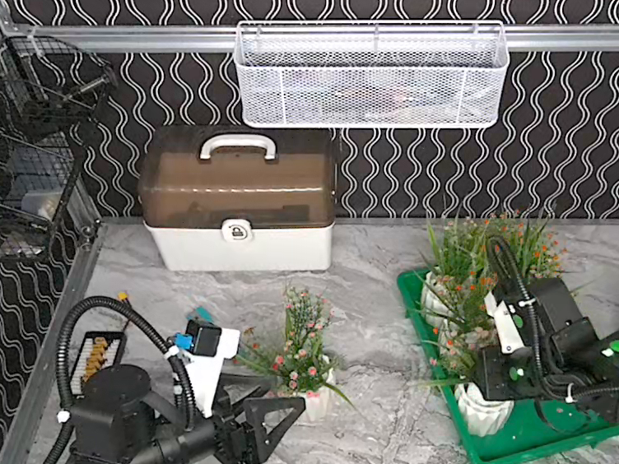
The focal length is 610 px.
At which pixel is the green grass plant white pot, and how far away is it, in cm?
(460, 261), 101.2 cm
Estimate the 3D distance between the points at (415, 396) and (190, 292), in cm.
44.7
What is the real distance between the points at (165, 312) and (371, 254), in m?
0.395
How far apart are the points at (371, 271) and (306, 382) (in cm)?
34.4
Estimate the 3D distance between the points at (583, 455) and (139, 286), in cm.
80.4
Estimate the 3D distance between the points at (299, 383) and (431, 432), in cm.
23.5
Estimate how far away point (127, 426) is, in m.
0.538
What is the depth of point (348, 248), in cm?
118.6
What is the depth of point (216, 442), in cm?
62.1
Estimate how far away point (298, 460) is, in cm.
92.1
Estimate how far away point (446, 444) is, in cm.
93.8
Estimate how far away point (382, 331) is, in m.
1.067
